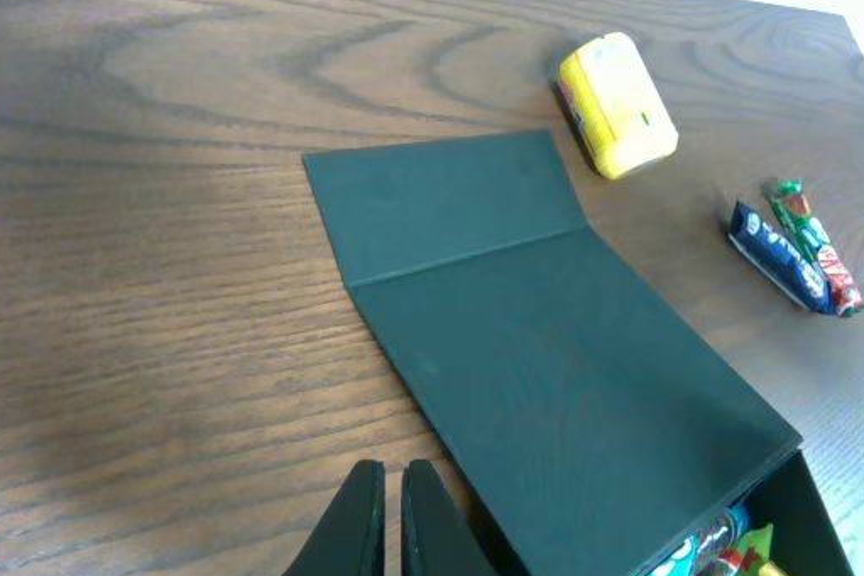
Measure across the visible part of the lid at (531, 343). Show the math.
True span ≈ 25.2 cm
Endpoints: (372, 150), (686, 532)
Span in the image = √((686 − 372)² + (532 − 150)²) = 494 px
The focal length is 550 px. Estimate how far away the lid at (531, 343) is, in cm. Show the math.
Distance from the camera = focal length × true span / span in the image = 550 × 25.2 / 494 = 28.1 cm
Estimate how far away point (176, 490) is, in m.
0.228
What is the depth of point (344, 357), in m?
0.280
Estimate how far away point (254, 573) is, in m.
0.233
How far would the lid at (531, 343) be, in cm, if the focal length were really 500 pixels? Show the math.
Distance from the camera = focal length × true span / span in the image = 500 × 25.2 / 494 = 25.5 cm
